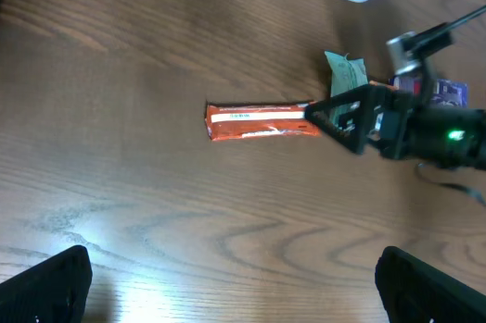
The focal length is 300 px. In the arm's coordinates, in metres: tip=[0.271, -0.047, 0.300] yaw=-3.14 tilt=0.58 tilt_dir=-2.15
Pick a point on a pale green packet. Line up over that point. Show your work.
Pale green packet: pixel (345, 72)
Where the gripper would land: (147, 186)
Error right in the image: about 0.278 m
Error up in the image: about 0.169 m
Image right, in the arm's axes = (cos(yaw), sin(yaw)) = (cos(-3.14), sin(-3.14)) = (-1.000, -0.002)
Image up, in the arm's axes = (-sin(yaw), cos(yaw)) = (0.002, -1.000)
Move = error right * image right + error up * image up = 0.278 * (-1.000, -0.002) + 0.169 * (0.002, -1.000) = (-0.278, -0.170) m
New position = tip + move = (0.271, -0.047) + (-0.278, -0.170) = (-0.007, -0.217) m
Length of the move = sqrt((-0.278)^2 + (-0.170)^2) = 0.326 m
Lined up before the move (within 0.02 m)? 0.326 >= 0.02, so no
